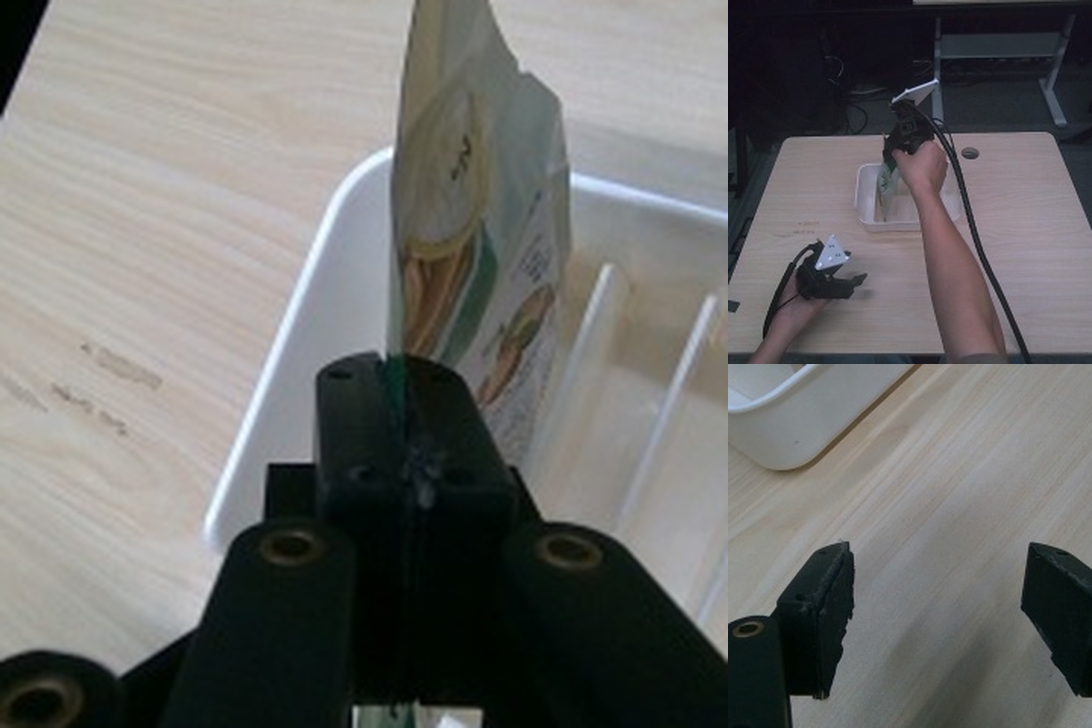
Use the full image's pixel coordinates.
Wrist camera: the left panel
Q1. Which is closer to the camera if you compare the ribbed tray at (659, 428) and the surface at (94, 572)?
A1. The ribbed tray at (659, 428)

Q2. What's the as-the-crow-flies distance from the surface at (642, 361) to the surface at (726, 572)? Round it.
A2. 3 inches

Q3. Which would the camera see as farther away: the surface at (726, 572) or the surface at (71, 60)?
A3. The surface at (71, 60)

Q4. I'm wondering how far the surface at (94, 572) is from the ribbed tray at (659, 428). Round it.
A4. 9 inches

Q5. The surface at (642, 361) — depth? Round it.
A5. 10 inches

